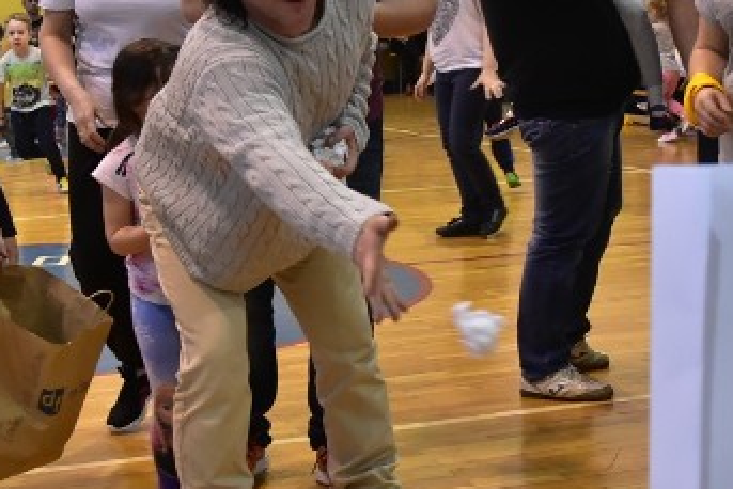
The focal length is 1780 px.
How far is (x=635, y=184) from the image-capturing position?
10.7 metres

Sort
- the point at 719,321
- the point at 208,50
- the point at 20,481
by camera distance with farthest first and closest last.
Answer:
the point at 20,481 → the point at 208,50 → the point at 719,321

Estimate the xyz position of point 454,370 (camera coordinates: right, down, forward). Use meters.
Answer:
(0.29, 0.42, 5.87)

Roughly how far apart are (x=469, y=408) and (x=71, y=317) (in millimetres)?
1941

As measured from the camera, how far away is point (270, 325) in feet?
14.2

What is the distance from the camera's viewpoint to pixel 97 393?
5.71 m

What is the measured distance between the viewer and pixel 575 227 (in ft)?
16.7

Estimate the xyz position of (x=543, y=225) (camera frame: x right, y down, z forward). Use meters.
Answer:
(0.51, -0.05, 5.13)

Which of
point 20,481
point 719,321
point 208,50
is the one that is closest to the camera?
point 719,321

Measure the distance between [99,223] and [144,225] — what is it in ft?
2.85

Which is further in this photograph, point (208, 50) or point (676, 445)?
point (208, 50)

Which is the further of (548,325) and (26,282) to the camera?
(548,325)

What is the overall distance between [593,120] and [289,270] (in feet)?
5.37

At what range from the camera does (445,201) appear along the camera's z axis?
1039cm

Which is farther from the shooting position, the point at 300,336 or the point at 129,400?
the point at 300,336

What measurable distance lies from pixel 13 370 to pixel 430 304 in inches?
144

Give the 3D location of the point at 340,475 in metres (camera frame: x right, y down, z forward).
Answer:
(-0.06, 0.50, 3.83)

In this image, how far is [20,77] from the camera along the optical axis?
13.3 metres

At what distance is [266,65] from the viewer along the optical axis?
330 cm

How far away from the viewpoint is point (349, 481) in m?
3.82

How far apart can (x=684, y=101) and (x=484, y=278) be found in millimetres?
3956

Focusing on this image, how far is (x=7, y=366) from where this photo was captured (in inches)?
137

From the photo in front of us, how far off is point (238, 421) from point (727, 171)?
7.20 feet
